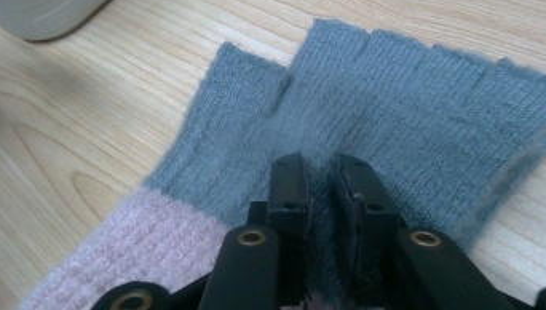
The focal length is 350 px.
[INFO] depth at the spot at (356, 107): 107 mm
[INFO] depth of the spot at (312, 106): 113 mm
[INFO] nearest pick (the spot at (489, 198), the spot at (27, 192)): the spot at (489, 198)
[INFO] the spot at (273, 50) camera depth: 167 mm
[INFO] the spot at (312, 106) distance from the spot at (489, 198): 60 mm
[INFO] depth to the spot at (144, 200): 114 mm
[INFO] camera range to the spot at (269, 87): 120 mm
